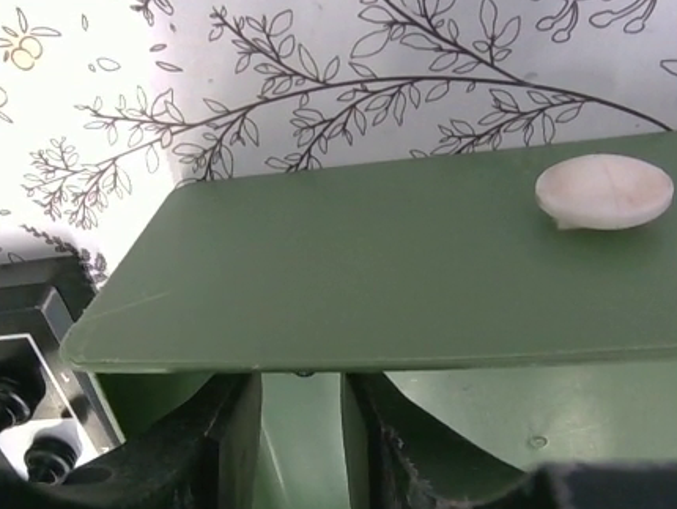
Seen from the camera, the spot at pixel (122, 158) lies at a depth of 15.0 centimeters.
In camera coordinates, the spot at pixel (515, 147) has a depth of 14.2 centimeters.
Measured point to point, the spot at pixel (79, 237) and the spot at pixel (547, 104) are 12.1 centimeters apart.
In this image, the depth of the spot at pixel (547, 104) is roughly 13.7 centimeters.
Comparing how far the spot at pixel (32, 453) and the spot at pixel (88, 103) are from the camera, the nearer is the spot at pixel (88, 103).
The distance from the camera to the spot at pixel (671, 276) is 9.6 centimeters.
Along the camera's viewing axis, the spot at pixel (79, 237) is 16.3 centimeters out.
